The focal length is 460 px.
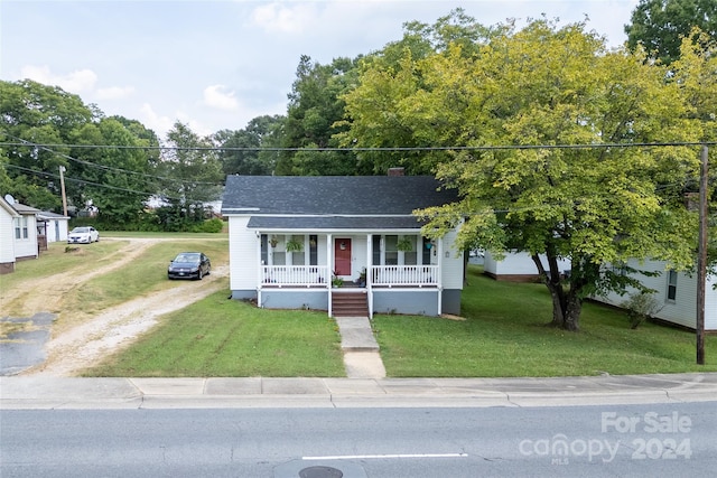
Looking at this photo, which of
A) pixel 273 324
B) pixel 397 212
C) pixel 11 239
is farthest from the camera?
pixel 11 239

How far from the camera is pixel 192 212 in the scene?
56.5 metres

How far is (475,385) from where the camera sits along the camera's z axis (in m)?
11.3

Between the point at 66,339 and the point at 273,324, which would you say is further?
the point at 273,324

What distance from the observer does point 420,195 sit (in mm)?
22375

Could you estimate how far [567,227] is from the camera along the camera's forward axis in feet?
53.6

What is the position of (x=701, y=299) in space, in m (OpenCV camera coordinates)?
(10.23, 1.80, 13.78)

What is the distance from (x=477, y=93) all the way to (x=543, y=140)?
3.20 m

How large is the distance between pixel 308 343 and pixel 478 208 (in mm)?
7412

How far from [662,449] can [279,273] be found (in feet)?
50.5

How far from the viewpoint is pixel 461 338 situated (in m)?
16.1

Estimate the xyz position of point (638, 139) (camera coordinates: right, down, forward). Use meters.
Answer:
(9.59, -3.42, 15.88)

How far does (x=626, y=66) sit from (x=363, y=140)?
12.6 metres

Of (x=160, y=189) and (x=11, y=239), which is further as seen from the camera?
(x=160, y=189)

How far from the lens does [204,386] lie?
10680 mm

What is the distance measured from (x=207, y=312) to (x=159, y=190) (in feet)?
136

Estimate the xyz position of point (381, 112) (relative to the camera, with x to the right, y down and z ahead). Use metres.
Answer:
(1.09, -6.01, 21.97)

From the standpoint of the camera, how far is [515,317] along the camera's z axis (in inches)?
832

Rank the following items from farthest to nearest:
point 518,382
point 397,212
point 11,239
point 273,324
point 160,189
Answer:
1. point 160,189
2. point 11,239
3. point 397,212
4. point 273,324
5. point 518,382

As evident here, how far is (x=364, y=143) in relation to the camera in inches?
968

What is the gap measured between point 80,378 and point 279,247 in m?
11.1

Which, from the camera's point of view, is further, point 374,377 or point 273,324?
point 273,324

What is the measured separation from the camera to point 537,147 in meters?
13.8
